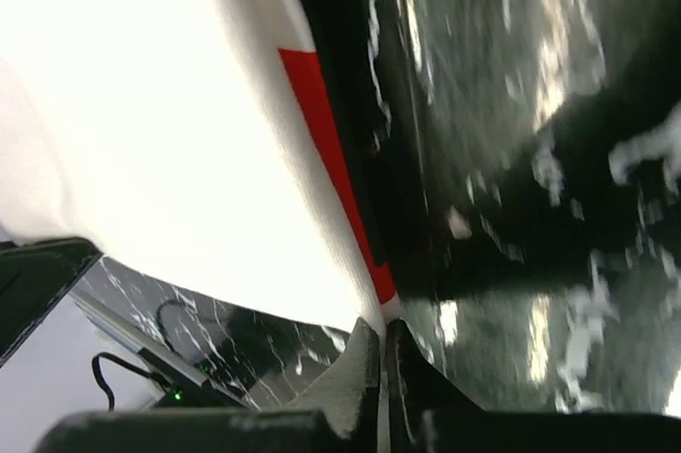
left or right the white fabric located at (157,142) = Left
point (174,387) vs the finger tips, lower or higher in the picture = Lower
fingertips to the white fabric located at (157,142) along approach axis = 2.0 inches
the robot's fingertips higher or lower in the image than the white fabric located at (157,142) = Lower
